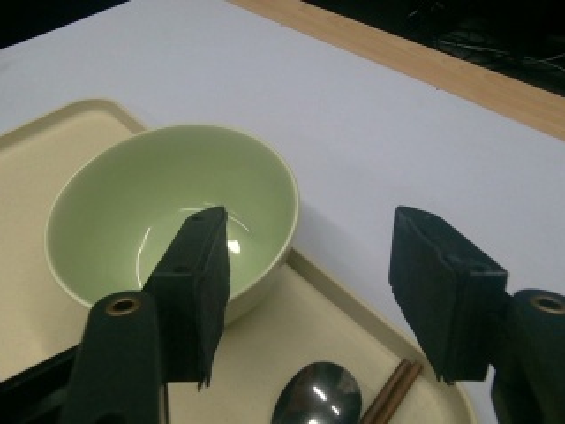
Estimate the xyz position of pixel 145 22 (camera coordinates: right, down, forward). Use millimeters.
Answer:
(-164, -227, 454)

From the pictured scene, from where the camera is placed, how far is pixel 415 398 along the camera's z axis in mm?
186

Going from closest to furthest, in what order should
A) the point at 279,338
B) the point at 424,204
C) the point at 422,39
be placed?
the point at 279,338 < the point at 424,204 < the point at 422,39

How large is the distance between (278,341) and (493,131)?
0.804ft

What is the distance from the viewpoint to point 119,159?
217mm

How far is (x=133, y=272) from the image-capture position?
23.0 cm

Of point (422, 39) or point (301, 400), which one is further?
point (422, 39)

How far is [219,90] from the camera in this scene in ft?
1.177

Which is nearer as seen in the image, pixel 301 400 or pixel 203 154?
pixel 301 400

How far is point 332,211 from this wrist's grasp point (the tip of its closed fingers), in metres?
0.156

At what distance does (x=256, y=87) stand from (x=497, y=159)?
0.702 ft

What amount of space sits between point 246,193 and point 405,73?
0.865 ft

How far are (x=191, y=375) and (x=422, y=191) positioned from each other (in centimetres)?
23.9

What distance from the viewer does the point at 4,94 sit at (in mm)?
370

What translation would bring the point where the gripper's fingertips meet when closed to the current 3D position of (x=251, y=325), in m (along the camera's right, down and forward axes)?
(-0.024, 0.056, 0.099)

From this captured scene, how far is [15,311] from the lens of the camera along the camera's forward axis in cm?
22.0

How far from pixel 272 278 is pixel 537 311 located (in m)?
0.131

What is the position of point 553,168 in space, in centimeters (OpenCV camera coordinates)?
(20.2, -3.2, 28.7)

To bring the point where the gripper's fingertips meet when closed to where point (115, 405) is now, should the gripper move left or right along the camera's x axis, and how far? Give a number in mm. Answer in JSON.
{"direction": "left", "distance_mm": 28}

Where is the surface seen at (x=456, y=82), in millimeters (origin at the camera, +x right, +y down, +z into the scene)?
(177, -133, 393)

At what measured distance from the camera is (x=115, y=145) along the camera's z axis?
0.213 m

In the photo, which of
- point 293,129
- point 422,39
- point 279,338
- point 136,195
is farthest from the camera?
point 422,39

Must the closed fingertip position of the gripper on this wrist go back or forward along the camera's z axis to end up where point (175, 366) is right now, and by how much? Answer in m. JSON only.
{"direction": "back", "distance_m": 0.042}

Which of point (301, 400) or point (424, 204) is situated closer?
point (301, 400)

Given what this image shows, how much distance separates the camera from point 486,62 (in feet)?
5.033

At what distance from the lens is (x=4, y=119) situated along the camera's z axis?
0.346 meters

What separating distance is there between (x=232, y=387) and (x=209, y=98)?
0.836 feet
